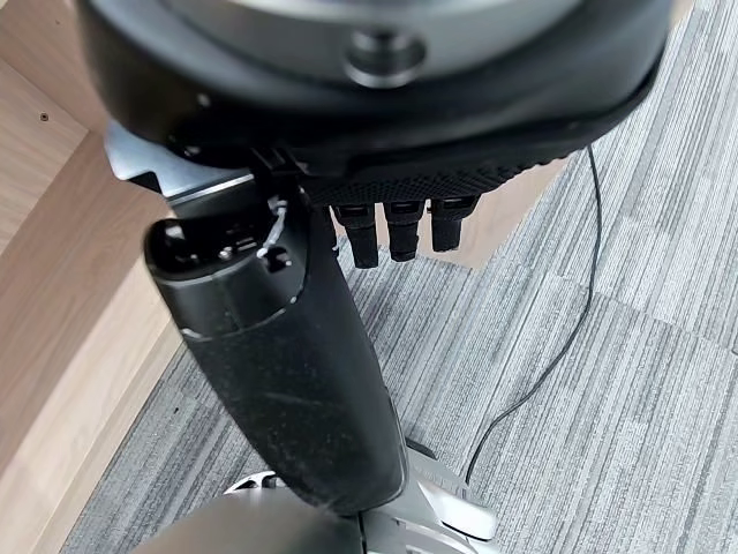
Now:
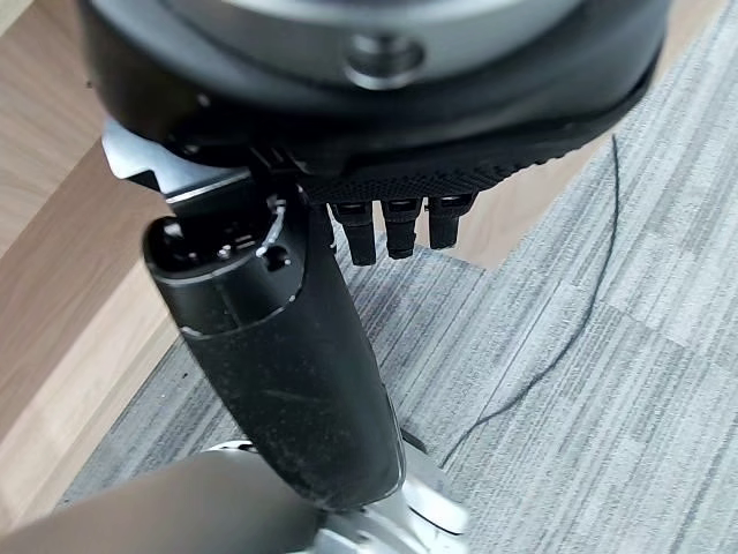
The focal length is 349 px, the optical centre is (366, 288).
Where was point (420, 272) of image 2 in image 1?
[408, 278]
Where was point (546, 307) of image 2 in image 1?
[535, 300]
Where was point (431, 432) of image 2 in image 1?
[438, 437]
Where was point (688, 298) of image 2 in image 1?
[669, 276]
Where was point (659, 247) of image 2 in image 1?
[635, 230]
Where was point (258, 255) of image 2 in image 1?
moved
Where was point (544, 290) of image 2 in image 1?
[532, 283]
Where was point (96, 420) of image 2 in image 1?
[86, 468]
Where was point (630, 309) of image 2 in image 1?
[615, 294]
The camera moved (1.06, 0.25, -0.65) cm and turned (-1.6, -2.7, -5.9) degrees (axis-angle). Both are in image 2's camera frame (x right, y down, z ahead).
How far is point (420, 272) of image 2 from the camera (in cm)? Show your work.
Match in image 1: (408, 278)
Lens distortion: small
Without the rotation = (408, 278) rotated by (1.6, 2.7, 5.9) degrees = (426, 273)
Shift in x = 426 - 420 = 6 px, too small to triangulate
Depth ≈ 59.9 cm
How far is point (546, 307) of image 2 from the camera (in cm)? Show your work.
Match in image 1: (535, 300)
Lens distortion: small
Without the rotation = (535, 300) rotated by (1.6, 2.7, 5.9) degrees = (554, 309)
Shift in x = 554 - 546 = 8 px, too small to triangulate
Depth ≈ 56.7 cm
